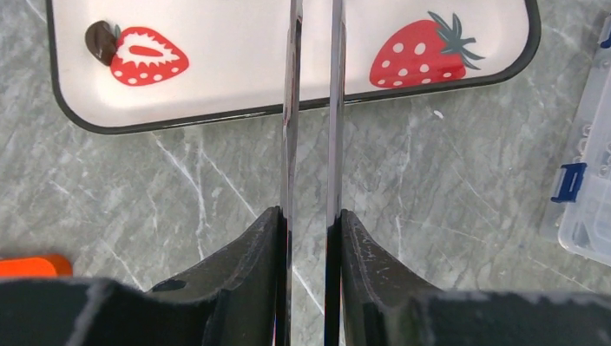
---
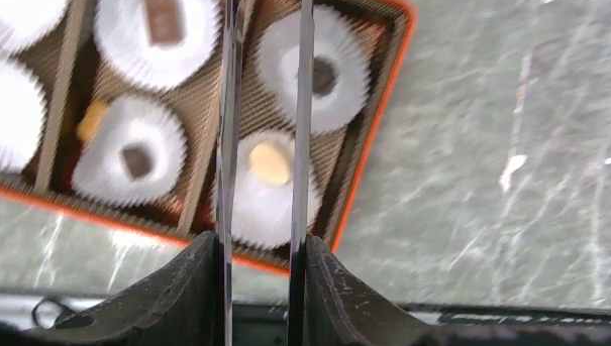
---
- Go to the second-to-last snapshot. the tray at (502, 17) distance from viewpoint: 275mm
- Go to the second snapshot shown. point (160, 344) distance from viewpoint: 68mm
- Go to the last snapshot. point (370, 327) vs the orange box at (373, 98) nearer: point (370, 327)
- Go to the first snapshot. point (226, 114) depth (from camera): 270mm
